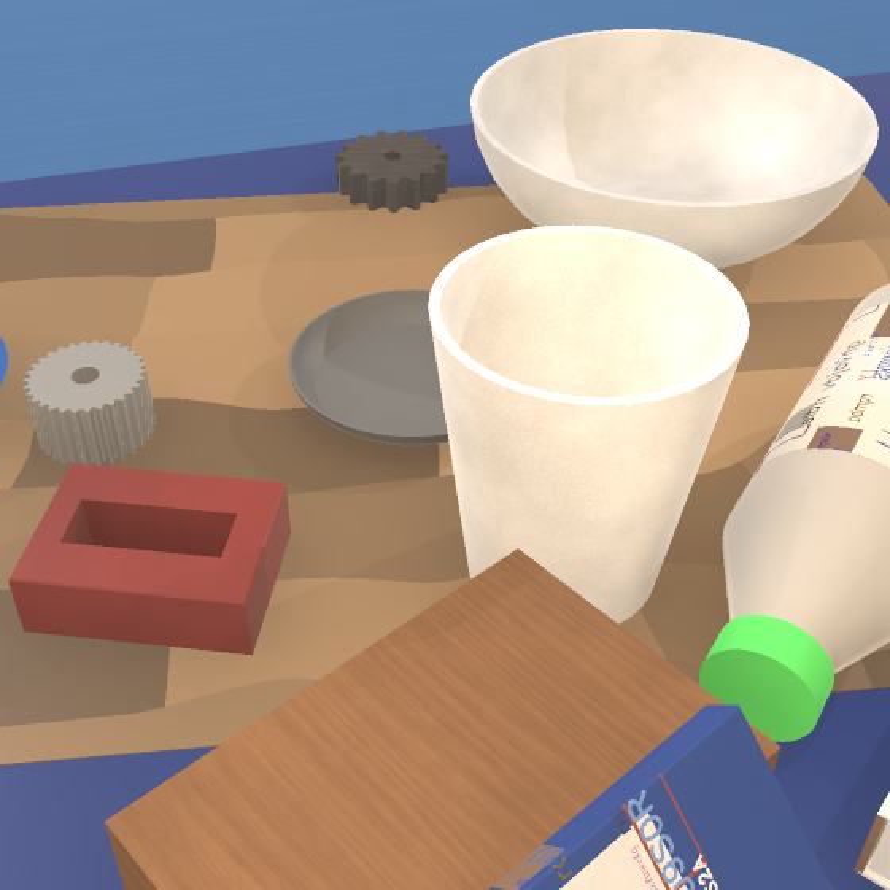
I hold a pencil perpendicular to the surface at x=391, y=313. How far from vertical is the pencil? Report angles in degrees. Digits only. 43
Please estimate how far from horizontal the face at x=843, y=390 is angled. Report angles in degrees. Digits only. 29
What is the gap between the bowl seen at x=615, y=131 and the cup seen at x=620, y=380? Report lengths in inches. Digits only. 3.7
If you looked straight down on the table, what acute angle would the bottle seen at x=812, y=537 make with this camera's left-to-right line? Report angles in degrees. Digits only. 59
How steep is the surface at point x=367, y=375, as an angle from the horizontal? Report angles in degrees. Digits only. 0
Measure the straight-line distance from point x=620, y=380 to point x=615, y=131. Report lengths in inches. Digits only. 9.3
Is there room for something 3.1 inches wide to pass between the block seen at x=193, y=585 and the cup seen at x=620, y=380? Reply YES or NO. NO
